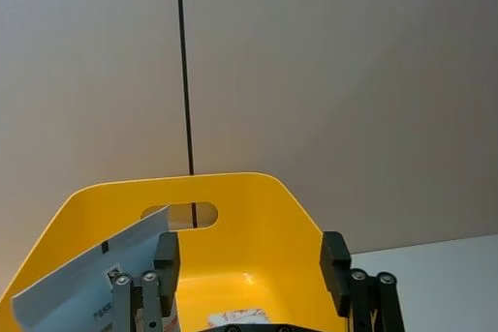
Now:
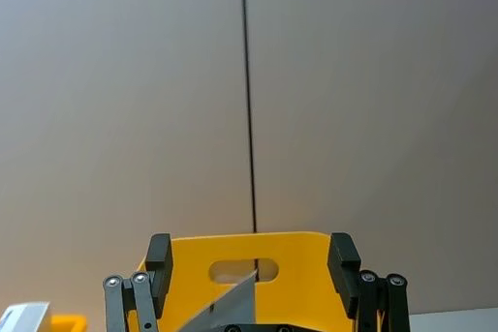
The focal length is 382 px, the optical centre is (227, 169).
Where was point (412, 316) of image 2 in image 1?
[353, 257]
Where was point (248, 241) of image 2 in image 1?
[184, 184]
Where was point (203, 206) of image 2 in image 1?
[133, 146]
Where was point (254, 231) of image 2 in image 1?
[191, 172]
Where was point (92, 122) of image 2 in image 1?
out of view
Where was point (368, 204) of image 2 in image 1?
[313, 143]
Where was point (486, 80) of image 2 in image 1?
[439, 9]
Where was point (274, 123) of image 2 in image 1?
[212, 49]
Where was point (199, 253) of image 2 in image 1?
[129, 198]
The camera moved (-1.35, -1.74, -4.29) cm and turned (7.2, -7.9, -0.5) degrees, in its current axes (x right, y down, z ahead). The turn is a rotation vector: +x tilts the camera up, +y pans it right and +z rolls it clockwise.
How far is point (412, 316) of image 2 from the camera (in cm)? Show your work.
In image 1: (353, 257)
Lens distortion: small
With the camera's turn undone = (353, 257) rotated by (-7.2, 7.9, 0.5) degrees = (420, 318)
Parallax in x = 420 - 412 = 8 px, too small to triangulate
Depth ~ 46.3 cm
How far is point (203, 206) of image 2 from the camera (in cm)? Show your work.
In image 1: (133, 146)
Lens distortion: small
With the camera's turn undone = (133, 146) rotated by (-7.2, 7.9, 0.5) degrees = (187, 194)
Parallax in x = 187 - 203 = -16 px
Pixels from centre = 187 - 227 = -40 px
Depth = (focal length * move right - pixels from centre * move ahead) / parallax = (382 * (-1.35) - (-40) * (-4.29)) / (-16) = (-515.7 - 171.6) / (-16) = -687.3 / (-16) = 43.0 cm
